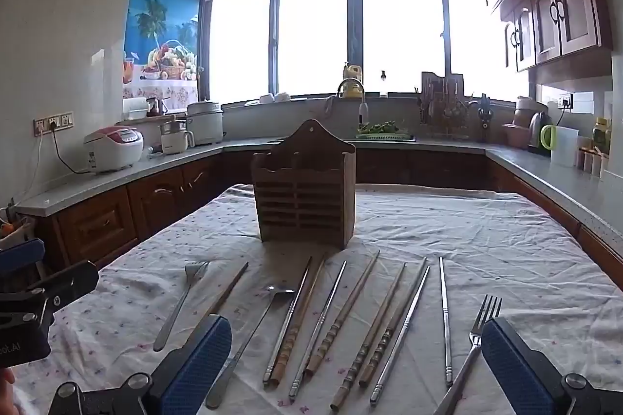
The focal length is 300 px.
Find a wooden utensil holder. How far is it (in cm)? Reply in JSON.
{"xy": [306, 179], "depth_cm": 41.6}
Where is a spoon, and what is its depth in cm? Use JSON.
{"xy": [195, 271], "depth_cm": 35.3}
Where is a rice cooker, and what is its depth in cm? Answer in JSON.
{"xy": [114, 147], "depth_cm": 99.8}
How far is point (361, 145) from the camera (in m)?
1.424
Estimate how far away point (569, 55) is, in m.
0.800
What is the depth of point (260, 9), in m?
1.887
